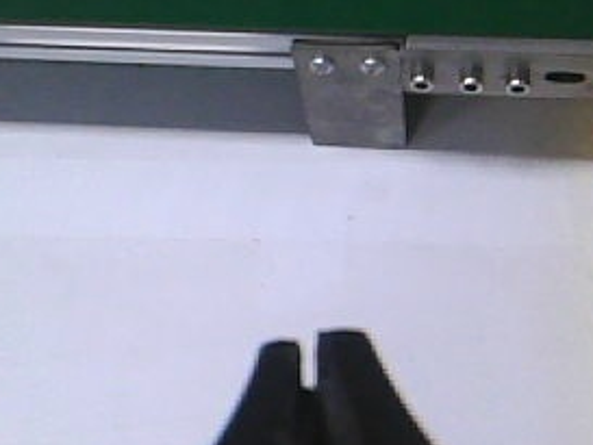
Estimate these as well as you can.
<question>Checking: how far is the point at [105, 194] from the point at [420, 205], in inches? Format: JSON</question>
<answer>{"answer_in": 4.4}</answer>
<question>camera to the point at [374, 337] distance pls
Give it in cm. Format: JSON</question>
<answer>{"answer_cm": 35.2}</answer>
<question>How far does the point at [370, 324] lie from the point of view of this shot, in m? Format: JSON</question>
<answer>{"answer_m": 0.355}</answer>
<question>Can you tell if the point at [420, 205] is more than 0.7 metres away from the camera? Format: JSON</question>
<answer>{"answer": false}</answer>
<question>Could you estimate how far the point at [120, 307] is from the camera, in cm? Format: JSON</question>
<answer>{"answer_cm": 36.5}</answer>
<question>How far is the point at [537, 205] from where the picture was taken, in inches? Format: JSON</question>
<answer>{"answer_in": 14.3}</answer>
